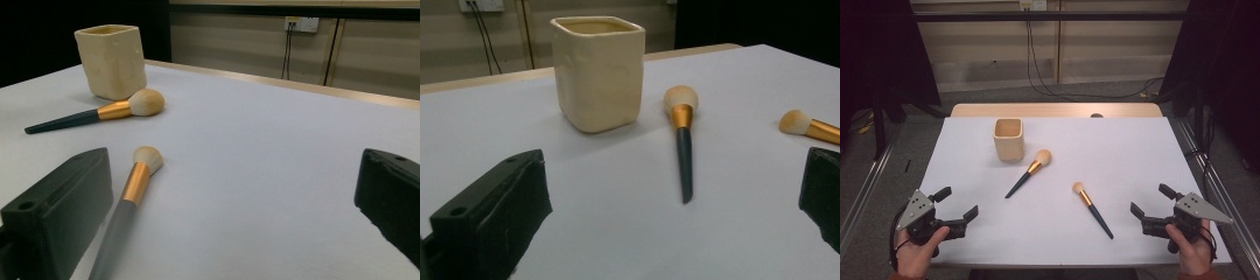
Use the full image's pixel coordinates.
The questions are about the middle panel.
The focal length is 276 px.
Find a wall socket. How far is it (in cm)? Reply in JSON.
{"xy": [479, 1], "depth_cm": 118.5}
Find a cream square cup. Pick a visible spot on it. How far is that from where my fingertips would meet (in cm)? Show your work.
Where the fingertips would meet: pixel (670, 160), depth ≈ 11.4 cm
Cream square cup: pixel (597, 70), depth ≈ 26.4 cm
Ahead = object depth − fingertip depth = 26.4 − 11.4 = 15.0 cm
Right of the fingertips ≈ -5.7 cm
Down from the fingertips ≈ -7.6 cm
Total distance = √(ahead² + right² + down²) = √(15.0² + (-5.7)² + (-7.6)²) = 17.8 cm
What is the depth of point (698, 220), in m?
0.217
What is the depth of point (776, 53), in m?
0.651
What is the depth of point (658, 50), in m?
1.965
